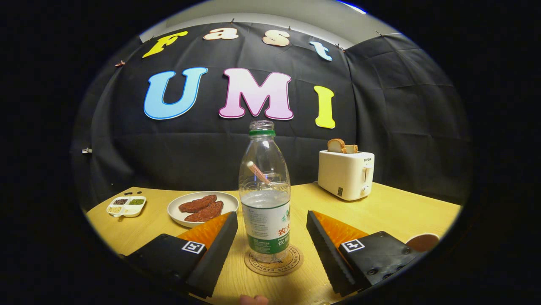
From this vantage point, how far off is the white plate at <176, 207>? approximately 29.2 centimeters
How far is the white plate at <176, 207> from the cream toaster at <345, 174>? approximately 50.2 centimeters
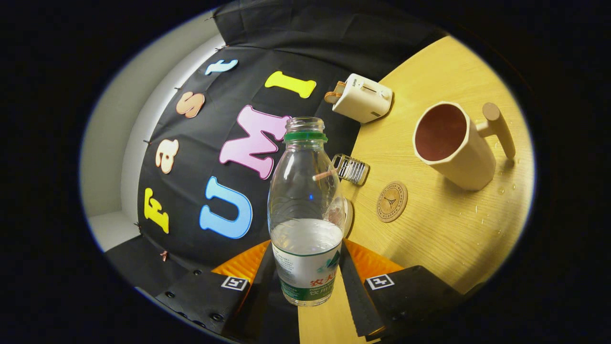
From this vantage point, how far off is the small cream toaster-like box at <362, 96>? approximately 38.8 centimeters
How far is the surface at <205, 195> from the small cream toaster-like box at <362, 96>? approximately 82.1 centimeters
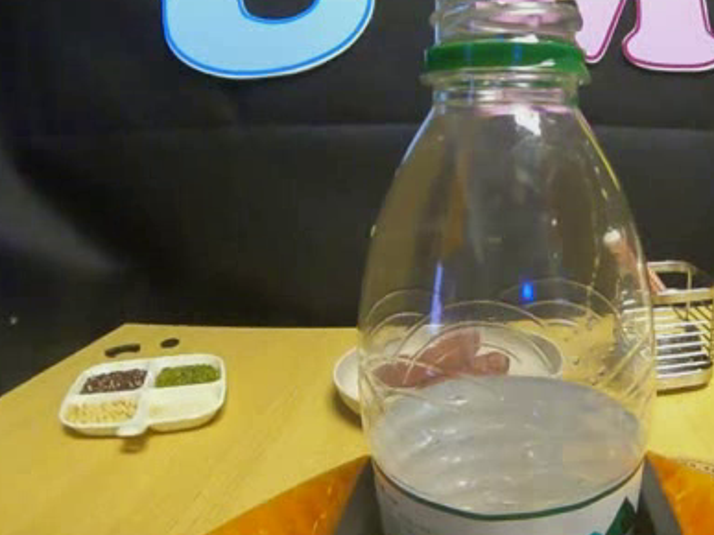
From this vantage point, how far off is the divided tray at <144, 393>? approximately 50.3 centimeters
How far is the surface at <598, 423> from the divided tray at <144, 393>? approximately 47.4 centimeters
